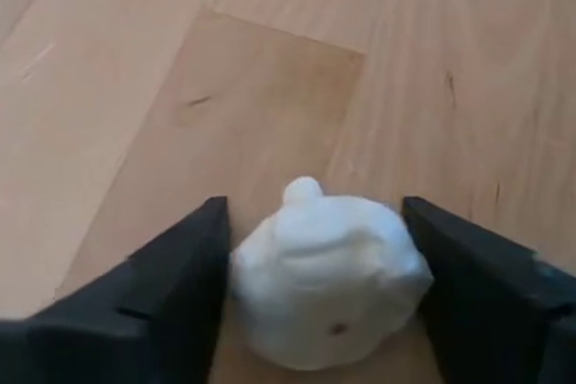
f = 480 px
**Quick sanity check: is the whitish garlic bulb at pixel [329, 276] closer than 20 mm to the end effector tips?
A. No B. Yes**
A

